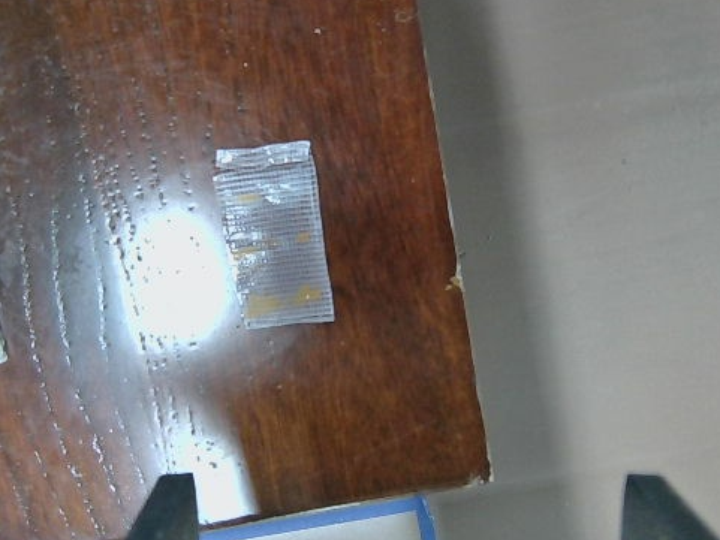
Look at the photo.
Query: What's the camera's distance to the spot at pixel (147, 3)? Reply in plain English.
Result: Looks like 219 mm.
Query: More than 200 mm between the camera and the spot at pixel (562, 495)?
Result: yes
Query: For the log: distance between the spot at pixel (279, 272) and the spot at pixel (389, 145)? Reply in plain English.
Result: Looks like 56 mm.
Query: Tell me how far into the scene the spot at pixel (187, 362) sits, measured from the camera. Reply in plain English.
Result: It's about 244 mm away.
Query: What is the depth value of the spot at pixel (279, 272)? Reply in plain English.
Result: Around 236 mm.
